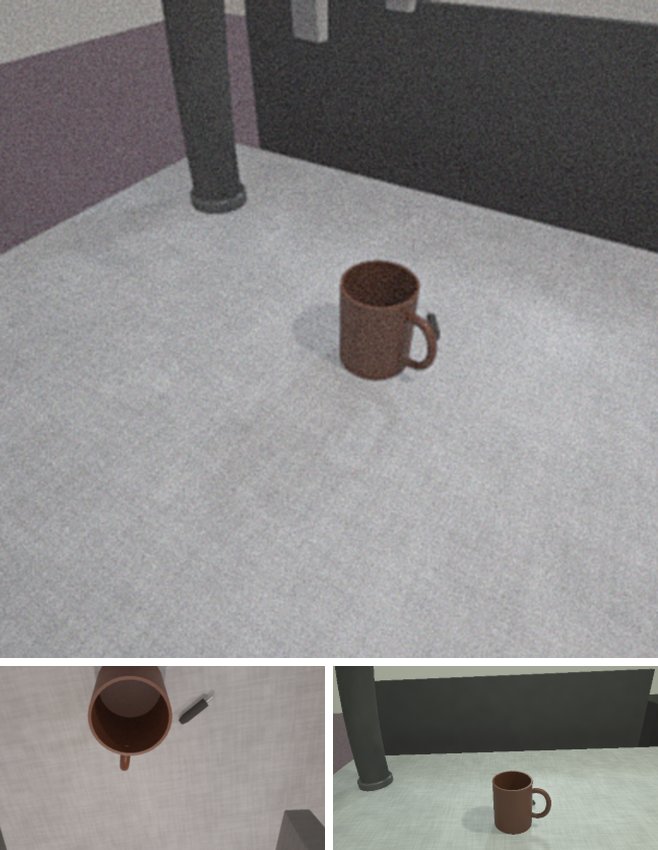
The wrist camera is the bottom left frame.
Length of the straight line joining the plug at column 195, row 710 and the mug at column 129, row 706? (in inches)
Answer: 3.0 inches.
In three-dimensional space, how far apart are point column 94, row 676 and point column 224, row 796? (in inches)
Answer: 9.3 inches.
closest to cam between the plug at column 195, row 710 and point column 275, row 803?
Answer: The plug at column 195, row 710.
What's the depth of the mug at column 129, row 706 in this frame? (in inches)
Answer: 16.8 inches.
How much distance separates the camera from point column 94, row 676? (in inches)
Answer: 16.2 inches.
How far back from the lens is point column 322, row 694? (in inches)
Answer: 17.5 inches.
